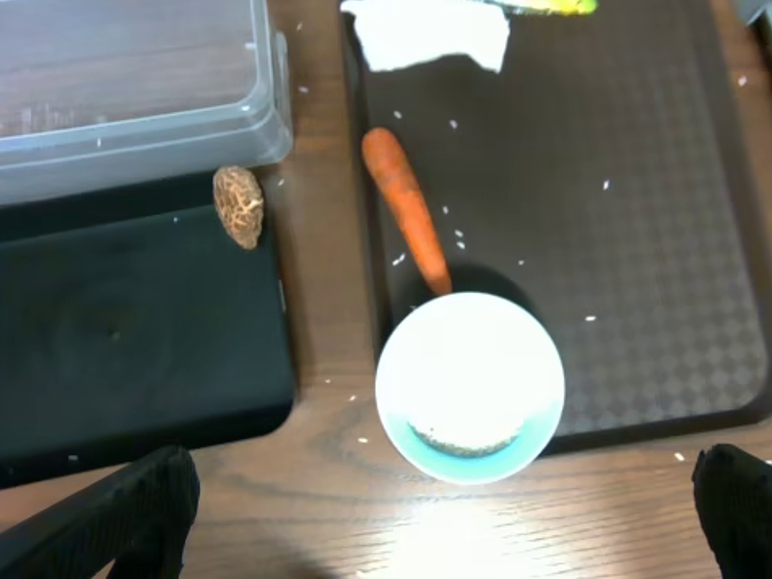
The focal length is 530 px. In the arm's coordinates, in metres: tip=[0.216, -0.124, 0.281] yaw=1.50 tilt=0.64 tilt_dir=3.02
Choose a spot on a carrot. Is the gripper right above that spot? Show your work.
Carrot: at (386, 158)
Going straight down, the gripper lands at: (430, 409)
Error right in the picture ≈ -0.036 m
Error up in the picture ≈ 0.177 m
Picture right, in the arm's axes = (cos(yaw), sin(yaw)) = (cos(1.50), sin(1.50)) = (0.071, 0.997)
Picture up, in the arm's axes = (-sin(yaw), cos(yaw)) = (-0.997, 0.071)
Move = error right · picture right + error up · picture up = -0.036 · (0.071, 0.997) + 0.177 · (-0.997, 0.071) = (-0.179, -0.023) m
Goal = tip + move = (0.216, -0.124) + (-0.179, -0.023) = (0.037, -0.147) m
Length of the move = √((-0.179)² + (-0.023)²) = 0.180 m
Lined up (within 0.02 m)? 0.180 ≥ 0.02, so no
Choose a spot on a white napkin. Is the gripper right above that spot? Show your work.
White napkin: at (415, 26)
Going straight down, the gripper lands at: (430, 409)
Error right in the picture ≈ -0.018 m
Error up in the picture ≈ 0.293 m
Picture right, in the arm's axes = (cos(yaw), sin(yaw)) = (cos(1.50), sin(1.50)) = (0.071, 0.997)
Picture up, in the arm's axes = (-sin(yaw), cos(yaw)) = (-0.997, 0.071)
Move = error right · picture right + error up · picture up = -0.018 · (0.071, 0.997) + 0.293 · (-0.997, 0.071) = (-0.293, 0.003) m
Goal = tip + move = (0.216, -0.124) + (-0.293, 0.003) = (-0.077, -0.121) m
Length of the move = √((-0.293)² + 0.003²) = 0.293 m
Lined up (within 0.02 m)? 0.293 ≥ 0.02, so no
